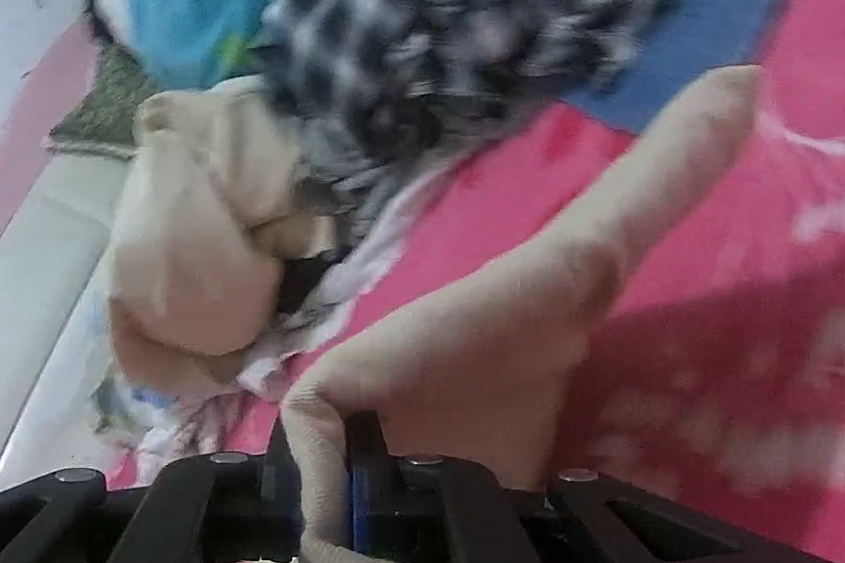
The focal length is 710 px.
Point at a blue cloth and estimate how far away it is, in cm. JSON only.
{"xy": [715, 21], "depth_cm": 35.4}
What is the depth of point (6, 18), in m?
1.505
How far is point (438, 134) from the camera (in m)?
0.628
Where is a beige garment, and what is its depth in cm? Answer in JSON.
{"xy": [207, 212], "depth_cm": 65.7}
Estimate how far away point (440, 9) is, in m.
0.500
